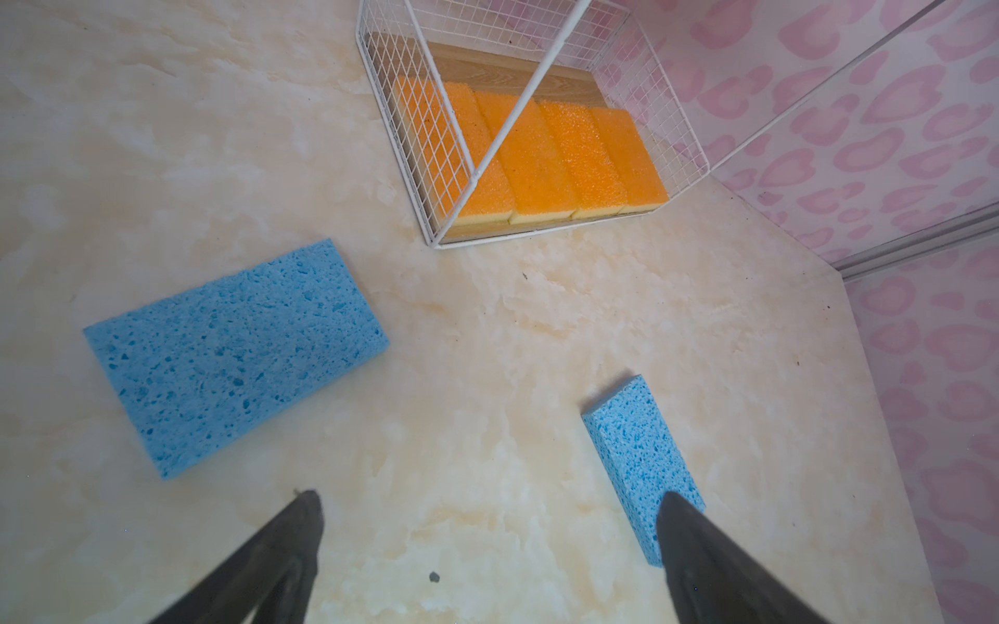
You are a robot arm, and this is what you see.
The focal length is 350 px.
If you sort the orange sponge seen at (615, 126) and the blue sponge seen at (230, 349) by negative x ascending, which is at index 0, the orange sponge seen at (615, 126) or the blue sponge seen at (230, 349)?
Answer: the orange sponge
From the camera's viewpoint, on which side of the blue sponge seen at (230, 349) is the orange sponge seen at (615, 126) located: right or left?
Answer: right
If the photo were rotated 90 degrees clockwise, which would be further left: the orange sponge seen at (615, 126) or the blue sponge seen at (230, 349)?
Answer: the blue sponge
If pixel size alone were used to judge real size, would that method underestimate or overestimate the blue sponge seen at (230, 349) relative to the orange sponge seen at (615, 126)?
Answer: overestimate
